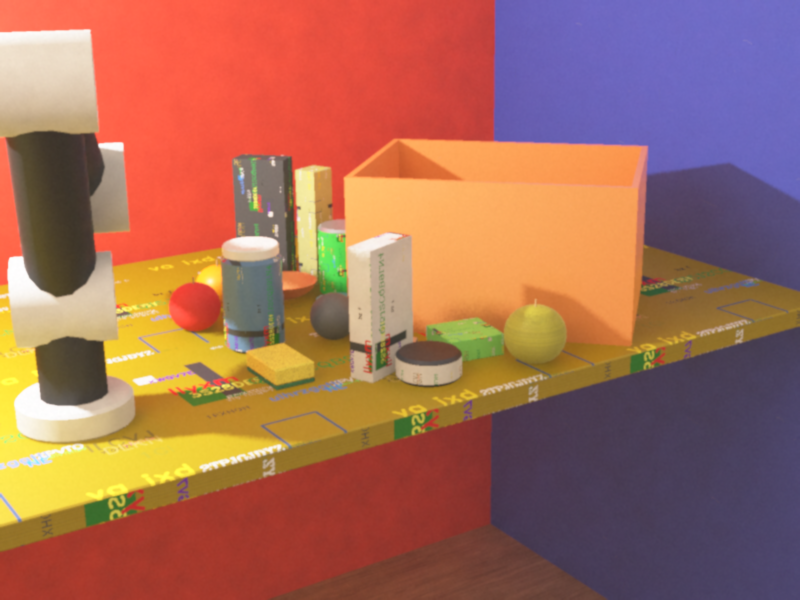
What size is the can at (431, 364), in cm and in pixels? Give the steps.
Actual size ≈ 8.2 cm
Endpoints: (396, 364), (461, 364)
Apparent size = 461 - 396 = 65 px
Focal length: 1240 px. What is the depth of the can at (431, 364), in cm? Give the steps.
Depth = focal length * actual size / apparent size = 1240 * 8.2 / 65 = 156.4 cm
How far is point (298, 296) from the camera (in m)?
1.911
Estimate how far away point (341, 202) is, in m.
2.339
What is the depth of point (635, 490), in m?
2.329
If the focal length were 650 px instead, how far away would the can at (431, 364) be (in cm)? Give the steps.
Depth = focal length * actual size / apparent size = 650 * 8.2 / 65 = 82.0 cm
